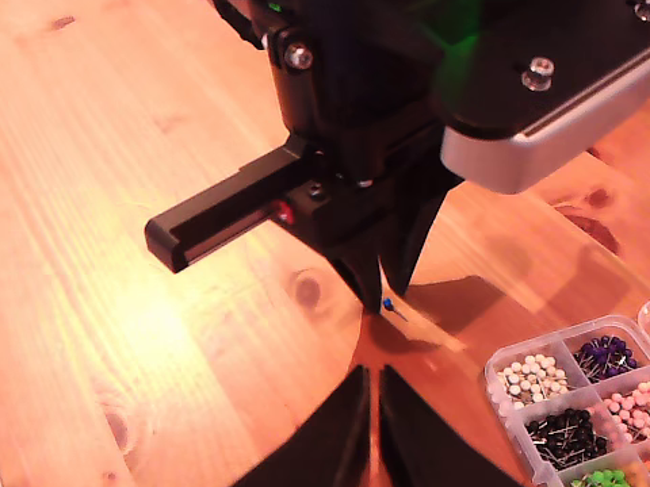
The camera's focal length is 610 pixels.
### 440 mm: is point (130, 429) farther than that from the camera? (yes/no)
no

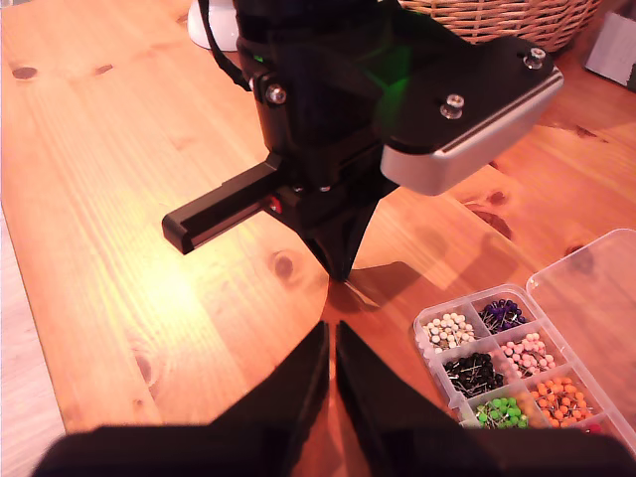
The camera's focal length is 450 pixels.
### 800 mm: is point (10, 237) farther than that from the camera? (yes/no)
no

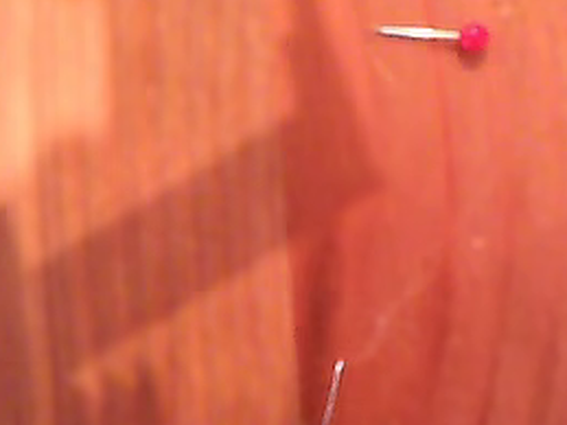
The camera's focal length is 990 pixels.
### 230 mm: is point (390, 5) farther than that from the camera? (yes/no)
no

